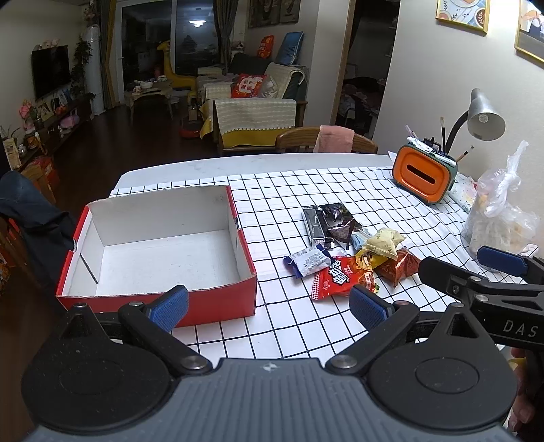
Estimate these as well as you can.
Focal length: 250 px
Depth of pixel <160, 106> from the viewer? 11.0 ft
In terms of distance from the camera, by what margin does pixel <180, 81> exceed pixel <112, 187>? 6.5 ft
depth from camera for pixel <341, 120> 11.1 ft
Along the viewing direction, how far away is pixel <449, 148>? 2.6 ft
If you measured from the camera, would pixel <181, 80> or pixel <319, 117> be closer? pixel <319, 117>
